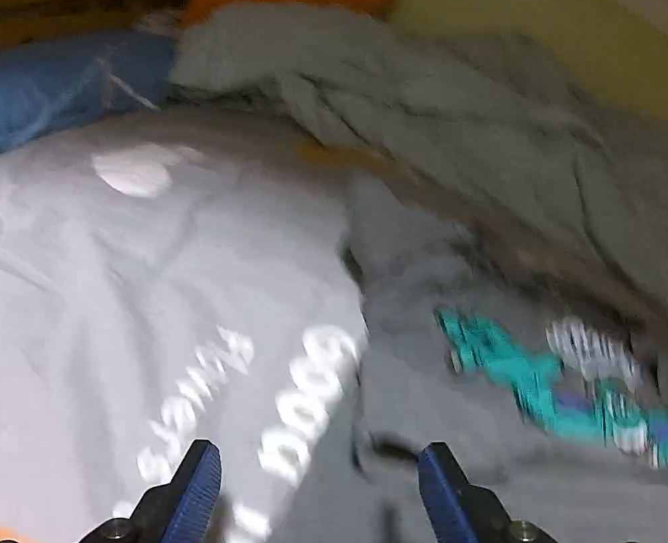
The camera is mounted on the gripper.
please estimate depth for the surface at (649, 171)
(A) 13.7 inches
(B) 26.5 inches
(B) 26.5 inches
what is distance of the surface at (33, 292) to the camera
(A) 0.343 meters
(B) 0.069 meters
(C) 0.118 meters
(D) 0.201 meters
(D) 0.201 meters
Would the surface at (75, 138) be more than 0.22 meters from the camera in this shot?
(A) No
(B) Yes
(B) Yes
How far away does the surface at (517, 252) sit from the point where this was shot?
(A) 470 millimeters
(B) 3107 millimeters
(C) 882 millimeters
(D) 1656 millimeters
(A) 470 millimeters
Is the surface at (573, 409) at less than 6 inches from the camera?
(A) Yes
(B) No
(B) No
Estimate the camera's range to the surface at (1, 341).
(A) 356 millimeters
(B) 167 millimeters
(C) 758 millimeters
(B) 167 millimeters
